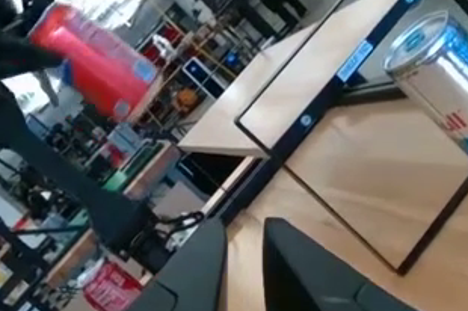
the red can at [110, 76] length ... 12.7cm
the red can at [110, 76] width ... 6.2cm
